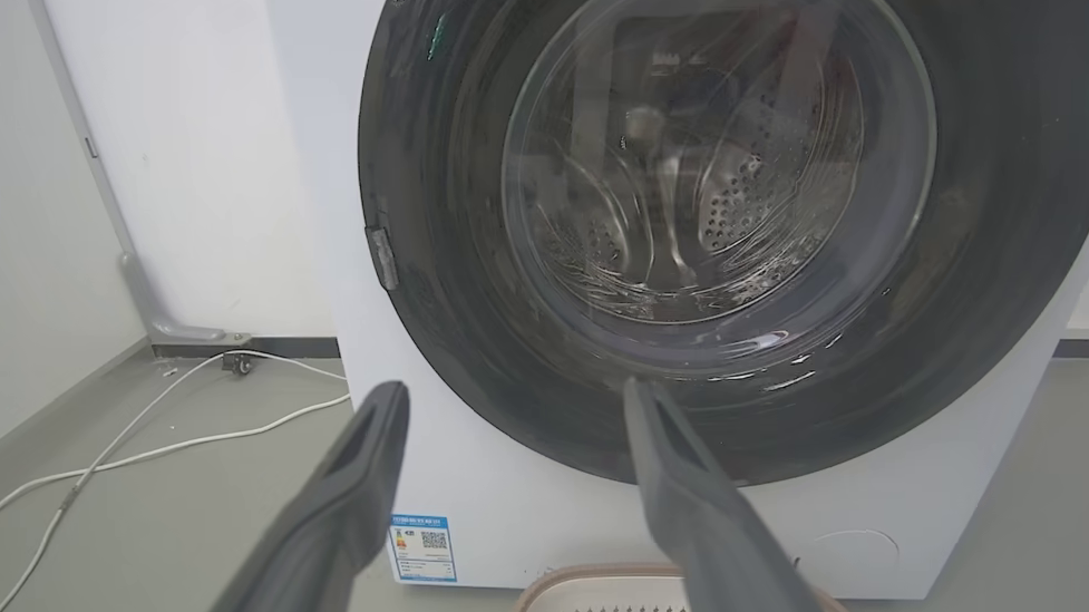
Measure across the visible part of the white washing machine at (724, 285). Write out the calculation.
Physical size ≈ 59.2 cm
Opposite edges: (326, 285), (1080, 285)
Size in the image = 1080 - 326 = 754 px
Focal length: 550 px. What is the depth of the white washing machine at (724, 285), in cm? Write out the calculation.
Depth = focal length × physical size / size in the image = 550 × 59.2 / 754 = 43.2 cm
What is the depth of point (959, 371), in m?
0.400
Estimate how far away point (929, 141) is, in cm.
35.9
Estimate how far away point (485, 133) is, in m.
0.380
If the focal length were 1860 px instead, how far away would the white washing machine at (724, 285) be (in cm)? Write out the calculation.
Depth = focal length × physical size / size in the image = 1860 × 59.2 / 754 = 146.0 cm
